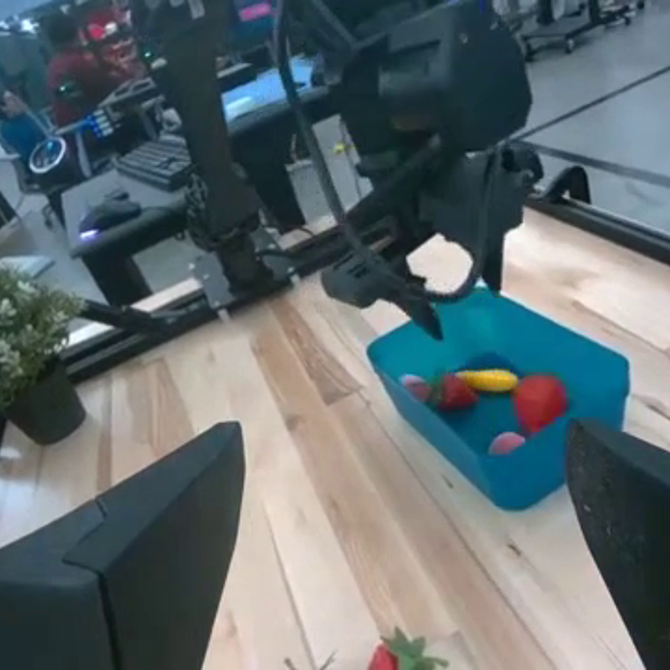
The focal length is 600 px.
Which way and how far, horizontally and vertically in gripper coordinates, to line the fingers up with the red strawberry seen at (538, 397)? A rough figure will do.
Go 13 centimetres right and 15 centimetres down.
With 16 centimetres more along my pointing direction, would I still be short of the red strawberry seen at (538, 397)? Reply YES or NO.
YES
